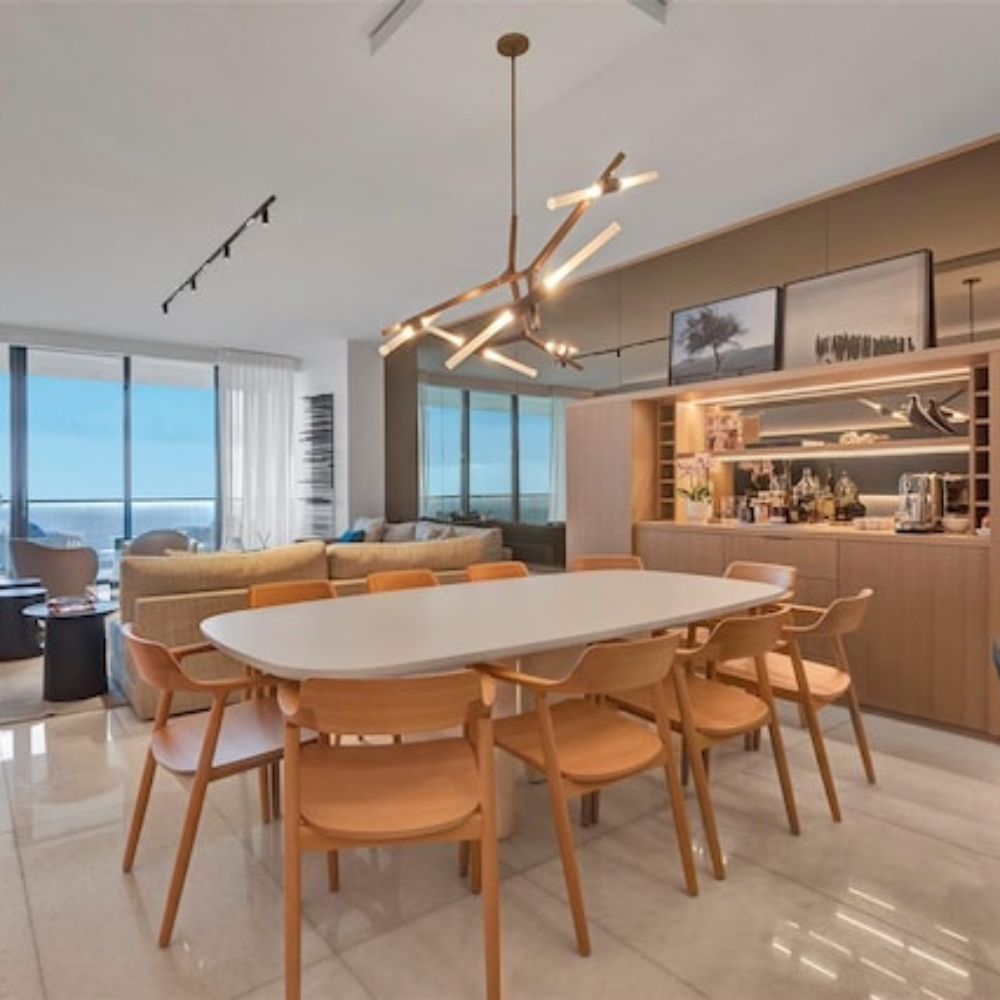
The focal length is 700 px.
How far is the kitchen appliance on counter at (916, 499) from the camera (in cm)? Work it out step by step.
Edge pixels: (919, 472), (919, 532)
Physical span ≈ 32.2 cm
Span in the image = 532 - 472 = 60 px
Depth = focal length * physical span / span in the image = 700 * 32.2 / 60 = 375.7 cm
